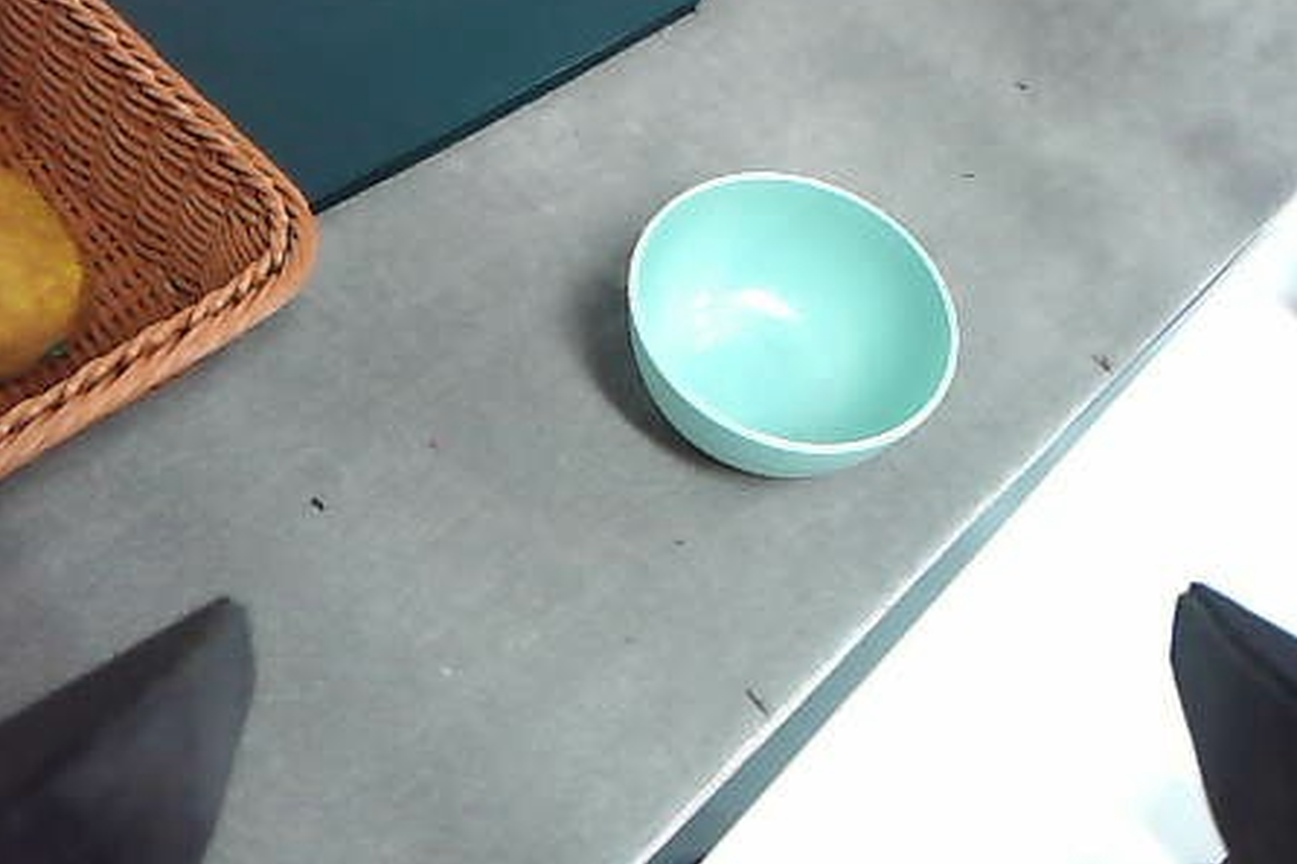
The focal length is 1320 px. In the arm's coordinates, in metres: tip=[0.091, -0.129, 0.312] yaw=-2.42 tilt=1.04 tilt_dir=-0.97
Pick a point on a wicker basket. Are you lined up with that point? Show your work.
Wicker basket: pixel (205, 193)
Where the gripper would land if lowered straight down: below the image
Gap right in the image: about -0.126 m
Gap up in the image: about 0.247 m
Image right, in the arm's axes = (cos(yaw), sin(yaw)) = (cos(-2.42), sin(-2.42)) = (-0.751, -0.661)
Image up, in the arm's axes = (-sin(yaw), cos(yaw)) = (0.661, -0.751)
Move = gap right * image right + gap up * image up = -0.126 * (-0.751, -0.661) + 0.247 * (0.661, -0.751) = (0.258, -0.102) m
Goal = tip + move = (0.091, -0.129) + (0.258, -0.102) = (0.349, -0.231) m
Length of the move = sqrt(0.258^2 + (-0.102)^2) = 0.277 m
Lined up (within 0.02 m)? 0.277 >= 0.02, so no
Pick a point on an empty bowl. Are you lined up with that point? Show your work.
Empty bowl: pixel (789, 327)
Where the gripper would land if lowered straight down: below the image
Gap right in the image: about 0.085 m
Gap up in the image: about 0.263 m
Image right, in the arm's axes = (cos(yaw), sin(yaw)) = (cos(-2.42), sin(-2.42)) = (-0.751, -0.661)
Image up, in the arm's axes = (-sin(yaw), cos(yaw)) = (0.661, -0.751)
Move = gap right * image right + gap up * image up = 0.085 * (-0.751, -0.661) + 0.263 * (0.661, -0.751) = (0.110, -0.254) m
Goal = tip + move = (0.091, -0.129) + (0.110, -0.254) = (0.201, -0.383) m
Length of the move = sqrt(0.110^2 + (-0.254)^2) = 0.277 m
Lined up (within 0.02 m)? 0.277 >= 0.02, so no
